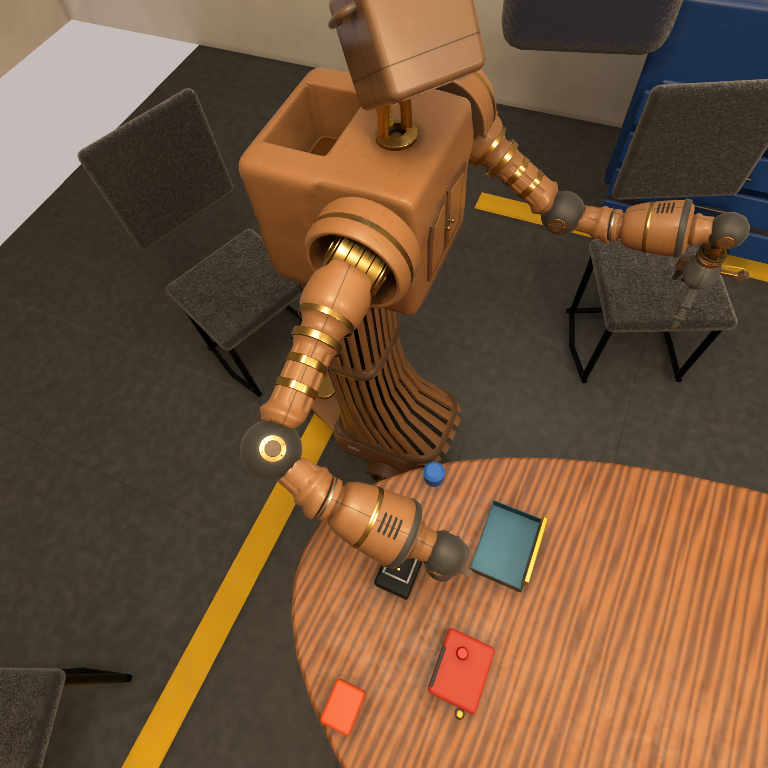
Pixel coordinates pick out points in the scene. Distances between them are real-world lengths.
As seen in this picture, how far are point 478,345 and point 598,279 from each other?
0.644 meters

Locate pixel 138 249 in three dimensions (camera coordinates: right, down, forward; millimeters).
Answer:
(-1386, -759, 2977)

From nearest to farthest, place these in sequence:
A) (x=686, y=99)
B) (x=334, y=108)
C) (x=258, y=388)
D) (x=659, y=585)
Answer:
(x=334, y=108) → (x=659, y=585) → (x=686, y=99) → (x=258, y=388)

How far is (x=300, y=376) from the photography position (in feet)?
2.803

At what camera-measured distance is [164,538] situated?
7.150 feet

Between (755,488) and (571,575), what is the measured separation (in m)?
1.322

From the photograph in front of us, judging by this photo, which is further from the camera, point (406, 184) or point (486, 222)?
point (486, 222)

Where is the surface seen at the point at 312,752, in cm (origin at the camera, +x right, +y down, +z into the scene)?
(-24.3, 125.2, 179.1)

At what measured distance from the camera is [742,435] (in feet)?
7.247

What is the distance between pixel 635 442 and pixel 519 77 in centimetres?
230.1

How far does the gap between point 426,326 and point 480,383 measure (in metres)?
0.403

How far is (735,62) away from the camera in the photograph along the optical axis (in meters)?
1.817

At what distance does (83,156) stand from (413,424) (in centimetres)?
137.2

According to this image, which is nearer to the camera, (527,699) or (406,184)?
(406,184)

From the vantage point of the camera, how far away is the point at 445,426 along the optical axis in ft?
6.632

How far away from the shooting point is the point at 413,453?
196.5cm

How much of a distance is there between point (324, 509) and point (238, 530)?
1488 mm

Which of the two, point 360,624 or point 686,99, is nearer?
point 360,624

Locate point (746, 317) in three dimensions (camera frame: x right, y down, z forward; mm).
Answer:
(1704, -313, 2479)

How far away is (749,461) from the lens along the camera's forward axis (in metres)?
2.155

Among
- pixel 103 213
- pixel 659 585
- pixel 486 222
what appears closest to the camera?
pixel 659 585

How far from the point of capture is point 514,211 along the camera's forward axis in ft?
9.501

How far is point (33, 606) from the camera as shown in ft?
6.849
